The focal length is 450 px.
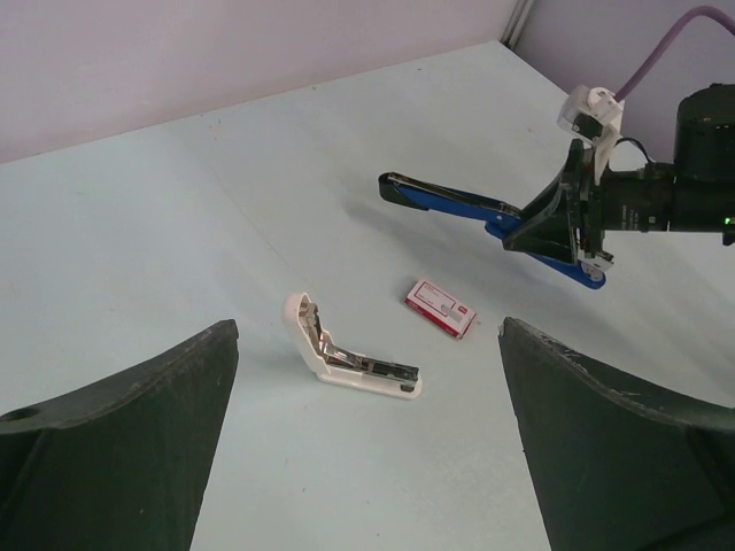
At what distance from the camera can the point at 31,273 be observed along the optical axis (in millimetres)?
411

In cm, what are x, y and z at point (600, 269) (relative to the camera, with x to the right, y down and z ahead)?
(23.6, -1.0, 46.1)

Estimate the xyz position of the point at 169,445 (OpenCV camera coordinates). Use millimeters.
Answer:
(-47, 39, 103)

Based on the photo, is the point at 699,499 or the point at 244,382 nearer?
the point at 699,499

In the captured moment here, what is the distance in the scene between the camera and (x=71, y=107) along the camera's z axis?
488mm

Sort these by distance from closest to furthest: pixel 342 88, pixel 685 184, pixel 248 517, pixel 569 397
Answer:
pixel 569 397 → pixel 248 517 → pixel 685 184 → pixel 342 88

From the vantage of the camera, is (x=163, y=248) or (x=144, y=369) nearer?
(x=144, y=369)

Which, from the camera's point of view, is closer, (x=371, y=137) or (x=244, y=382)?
(x=244, y=382)

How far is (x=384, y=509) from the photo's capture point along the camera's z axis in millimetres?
368

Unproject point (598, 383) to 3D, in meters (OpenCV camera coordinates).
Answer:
(0.046, 0.021, 0.091)

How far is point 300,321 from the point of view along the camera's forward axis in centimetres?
35.8

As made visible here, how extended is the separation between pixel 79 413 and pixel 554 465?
0.104m

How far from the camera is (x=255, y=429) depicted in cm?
37.8

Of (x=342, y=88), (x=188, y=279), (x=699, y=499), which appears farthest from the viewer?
(x=342, y=88)

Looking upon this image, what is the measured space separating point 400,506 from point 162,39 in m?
0.540

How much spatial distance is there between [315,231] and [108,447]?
45.0 cm

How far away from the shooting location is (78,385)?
366 millimetres

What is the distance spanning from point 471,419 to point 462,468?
4.9cm

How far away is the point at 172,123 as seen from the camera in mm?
576

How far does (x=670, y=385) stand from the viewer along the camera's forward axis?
0.516 meters

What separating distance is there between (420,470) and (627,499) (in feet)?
1.118

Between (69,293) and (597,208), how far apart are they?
0.488 meters

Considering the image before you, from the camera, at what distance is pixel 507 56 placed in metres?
0.890
